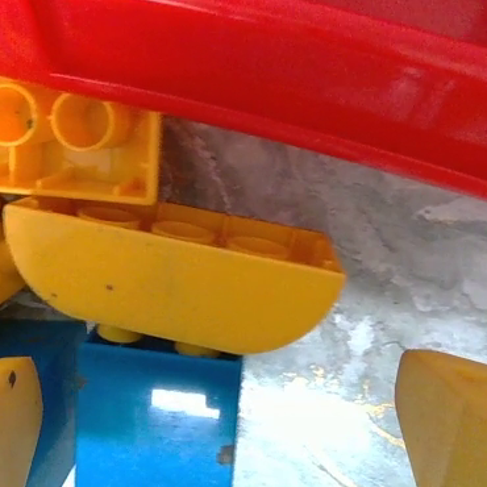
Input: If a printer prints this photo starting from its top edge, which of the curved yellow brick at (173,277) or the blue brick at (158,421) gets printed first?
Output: The curved yellow brick.
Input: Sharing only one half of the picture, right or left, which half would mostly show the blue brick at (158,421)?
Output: Left.
